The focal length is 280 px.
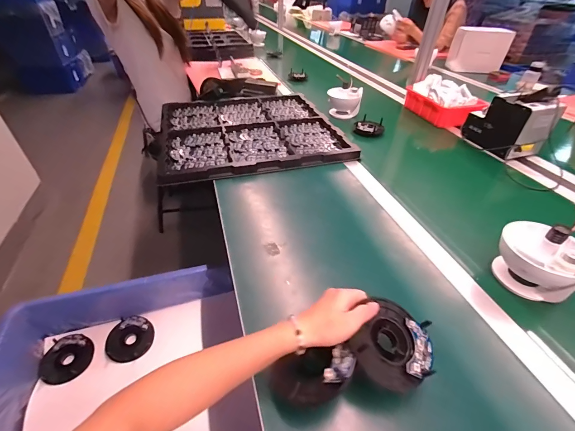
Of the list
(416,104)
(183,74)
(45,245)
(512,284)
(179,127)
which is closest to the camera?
(512,284)

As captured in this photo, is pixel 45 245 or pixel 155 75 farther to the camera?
pixel 45 245

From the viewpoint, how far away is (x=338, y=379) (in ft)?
1.000

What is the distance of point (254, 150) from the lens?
0.782 m

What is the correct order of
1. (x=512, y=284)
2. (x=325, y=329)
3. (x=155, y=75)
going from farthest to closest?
(x=155, y=75) → (x=512, y=284) → (x=325, y=329)

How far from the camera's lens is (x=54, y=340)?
0.652 meters

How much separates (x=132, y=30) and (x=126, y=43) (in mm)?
49

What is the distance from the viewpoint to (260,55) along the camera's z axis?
2002 millimetres

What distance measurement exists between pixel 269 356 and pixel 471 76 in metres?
1.805

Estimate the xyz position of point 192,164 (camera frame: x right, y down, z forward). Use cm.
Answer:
(-24.4, -13.0, 72.7)

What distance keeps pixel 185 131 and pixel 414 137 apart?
86.4 cm

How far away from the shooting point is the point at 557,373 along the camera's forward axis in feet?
1.218

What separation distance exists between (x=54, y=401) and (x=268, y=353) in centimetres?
59.4

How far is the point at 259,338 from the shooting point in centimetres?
31.8

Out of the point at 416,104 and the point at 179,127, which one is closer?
the point at 179,127

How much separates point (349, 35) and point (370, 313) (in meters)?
2.750

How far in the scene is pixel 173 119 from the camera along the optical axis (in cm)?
93.7

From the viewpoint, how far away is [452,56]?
154.4cm

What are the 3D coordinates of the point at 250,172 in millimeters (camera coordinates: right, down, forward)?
(-94, -108, 715)

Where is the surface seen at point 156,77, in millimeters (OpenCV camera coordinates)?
(-546, -575, 1184)

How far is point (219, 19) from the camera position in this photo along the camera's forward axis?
2295 millimetres

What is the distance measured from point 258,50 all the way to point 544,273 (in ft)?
6.815

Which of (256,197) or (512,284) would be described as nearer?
(512,284)
